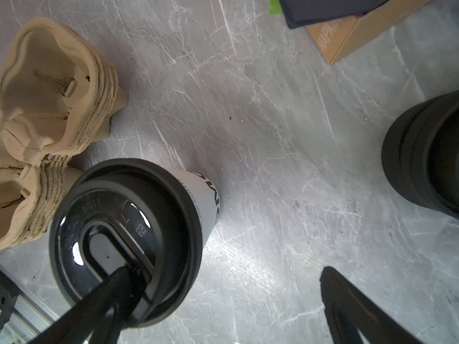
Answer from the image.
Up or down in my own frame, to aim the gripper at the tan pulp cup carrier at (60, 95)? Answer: up
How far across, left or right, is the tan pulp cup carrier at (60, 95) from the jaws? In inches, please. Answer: left by 7.3 inches
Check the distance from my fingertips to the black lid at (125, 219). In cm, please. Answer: 5.4 centimetres
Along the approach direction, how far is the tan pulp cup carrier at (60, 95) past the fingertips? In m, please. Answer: 0.172 metres
